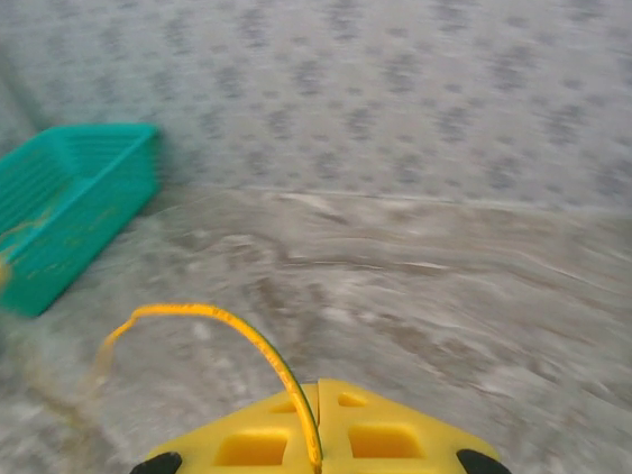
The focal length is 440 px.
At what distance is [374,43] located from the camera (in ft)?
1.590

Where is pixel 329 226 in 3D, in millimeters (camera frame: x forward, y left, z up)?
(578, -18, 14)

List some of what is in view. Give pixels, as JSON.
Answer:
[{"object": "orange cable", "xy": [234, 321]}]

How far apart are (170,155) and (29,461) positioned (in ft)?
1.553

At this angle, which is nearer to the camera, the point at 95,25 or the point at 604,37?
the point at 604,37

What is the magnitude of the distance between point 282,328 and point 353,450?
40.4 centimetres

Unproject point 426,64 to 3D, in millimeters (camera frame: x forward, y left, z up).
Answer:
(480, -120, 189)

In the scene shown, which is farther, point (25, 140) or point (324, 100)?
point (25, 140)

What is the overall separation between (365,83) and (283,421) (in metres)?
0.499

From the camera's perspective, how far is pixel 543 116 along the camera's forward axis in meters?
0.471

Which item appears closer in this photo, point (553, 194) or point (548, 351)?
point (548, 351)

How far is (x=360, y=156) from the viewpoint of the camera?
23.30 inches

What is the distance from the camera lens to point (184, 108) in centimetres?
64.8

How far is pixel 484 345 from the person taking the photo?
0.404 m

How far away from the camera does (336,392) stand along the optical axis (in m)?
0.084

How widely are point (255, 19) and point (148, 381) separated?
0.424 m

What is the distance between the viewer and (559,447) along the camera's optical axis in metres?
0.328

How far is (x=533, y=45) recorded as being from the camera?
1.408 feet
